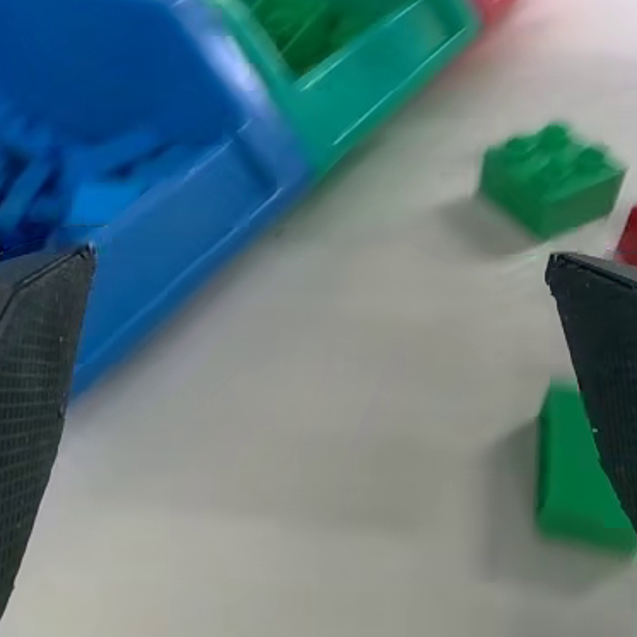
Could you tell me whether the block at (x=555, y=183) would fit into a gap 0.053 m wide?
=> Yes
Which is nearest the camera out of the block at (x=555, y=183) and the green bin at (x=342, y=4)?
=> The block sits closer.
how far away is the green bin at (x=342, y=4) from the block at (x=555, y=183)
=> Around 132 mm.
